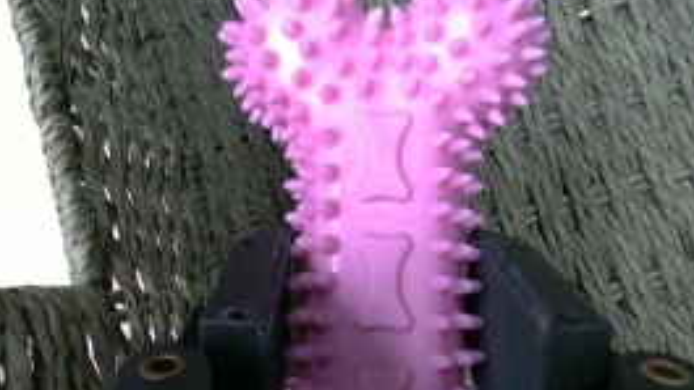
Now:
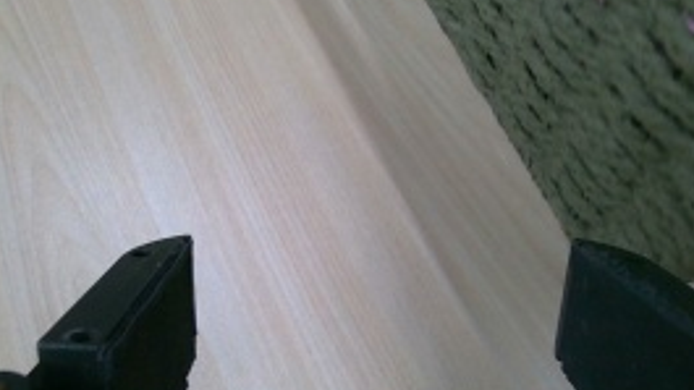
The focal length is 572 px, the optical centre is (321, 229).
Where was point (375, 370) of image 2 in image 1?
out of view
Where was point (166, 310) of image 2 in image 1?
on the gripper
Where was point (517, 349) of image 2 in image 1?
out of view
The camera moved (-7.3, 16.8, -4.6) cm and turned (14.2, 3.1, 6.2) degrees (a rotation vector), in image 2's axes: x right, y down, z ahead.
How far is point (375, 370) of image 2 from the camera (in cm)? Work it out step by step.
Same point in image 1: out of view, so can't triangulate
Depth by eye ≈ 18.7 cm
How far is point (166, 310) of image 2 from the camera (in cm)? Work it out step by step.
Same point in image 1: it moves with the camera, so can't triangulate
Depth by eye ≈ 8.6 cm
